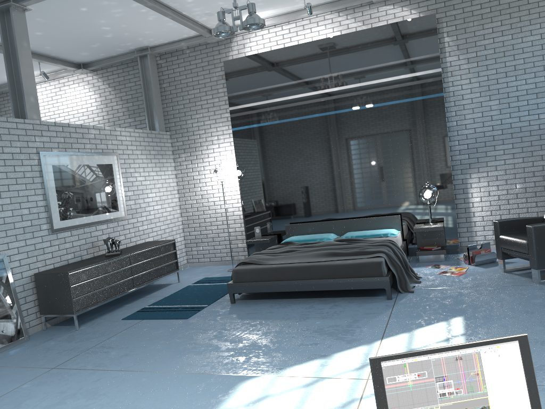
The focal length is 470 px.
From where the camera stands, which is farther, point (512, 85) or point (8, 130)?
point (512, 85)

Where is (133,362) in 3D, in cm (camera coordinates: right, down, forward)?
(-121, 137, 411)

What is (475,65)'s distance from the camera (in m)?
6.78

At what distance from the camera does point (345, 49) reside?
7.24 m

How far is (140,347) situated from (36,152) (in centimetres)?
286

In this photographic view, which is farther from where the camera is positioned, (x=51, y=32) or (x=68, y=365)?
(x=51, y=32)

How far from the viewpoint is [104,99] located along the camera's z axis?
903cm

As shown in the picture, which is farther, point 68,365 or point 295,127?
point 295,127

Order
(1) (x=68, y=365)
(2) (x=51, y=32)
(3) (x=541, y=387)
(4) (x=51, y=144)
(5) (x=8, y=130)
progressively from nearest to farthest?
(3) (x=541, y=387) → (1) (x=68, y=365) → (5) (x=8, y=130) → (4) (x=51, y=144) → (2) (x=51, y=32)

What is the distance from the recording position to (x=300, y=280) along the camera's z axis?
5.33m

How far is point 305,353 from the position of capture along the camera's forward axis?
3832mm

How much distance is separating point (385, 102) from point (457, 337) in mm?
4246

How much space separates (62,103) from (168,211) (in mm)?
3347

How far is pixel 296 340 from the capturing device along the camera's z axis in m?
4.16

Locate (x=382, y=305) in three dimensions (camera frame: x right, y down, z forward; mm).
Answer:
(1138, 1045, 4863)

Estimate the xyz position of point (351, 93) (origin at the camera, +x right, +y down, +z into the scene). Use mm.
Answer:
(1210, -1702, 7276)

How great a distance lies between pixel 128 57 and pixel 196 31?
1789 mm

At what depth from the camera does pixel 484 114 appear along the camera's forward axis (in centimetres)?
680

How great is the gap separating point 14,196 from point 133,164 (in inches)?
90.4

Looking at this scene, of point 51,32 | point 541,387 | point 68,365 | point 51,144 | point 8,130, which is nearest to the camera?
point 541,387

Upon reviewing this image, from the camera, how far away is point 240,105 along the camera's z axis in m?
7.92

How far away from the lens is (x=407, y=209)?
7.15 meters

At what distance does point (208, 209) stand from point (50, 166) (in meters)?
3.09
